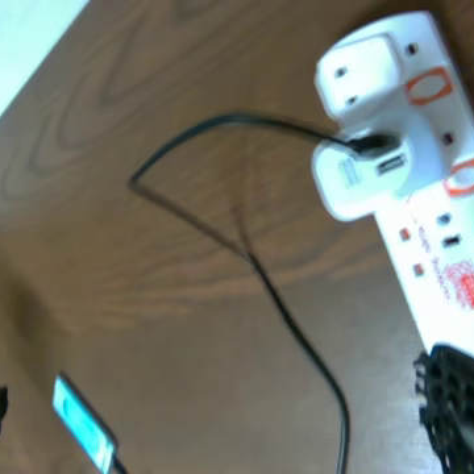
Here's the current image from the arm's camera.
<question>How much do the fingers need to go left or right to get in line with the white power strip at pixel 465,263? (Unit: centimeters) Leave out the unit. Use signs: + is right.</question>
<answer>14.9</answer>
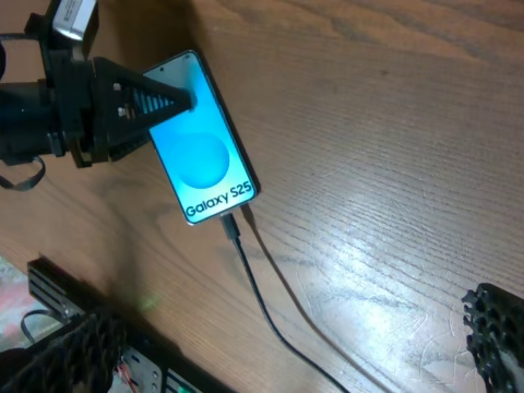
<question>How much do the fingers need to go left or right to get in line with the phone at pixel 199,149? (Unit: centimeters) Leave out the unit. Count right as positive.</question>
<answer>-7.4</answer>
